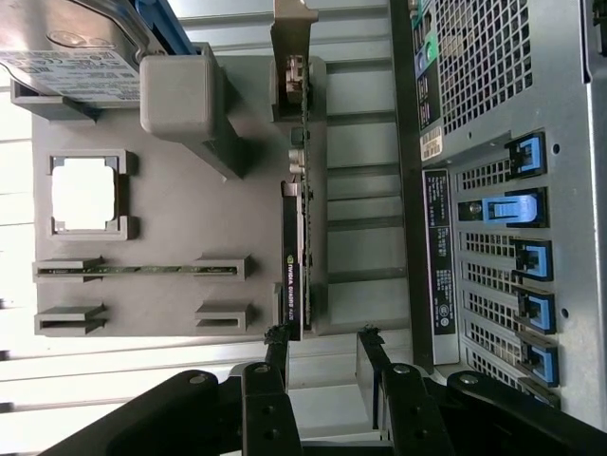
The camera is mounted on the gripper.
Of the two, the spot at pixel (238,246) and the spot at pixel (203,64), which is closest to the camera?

the spot at pixel (203,64)

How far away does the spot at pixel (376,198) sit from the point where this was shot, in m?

0.285 m

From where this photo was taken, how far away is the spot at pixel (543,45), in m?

0.134 m

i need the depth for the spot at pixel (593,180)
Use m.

0.117 m

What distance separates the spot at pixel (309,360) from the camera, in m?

0.288 m

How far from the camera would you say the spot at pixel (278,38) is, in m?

0.174 m

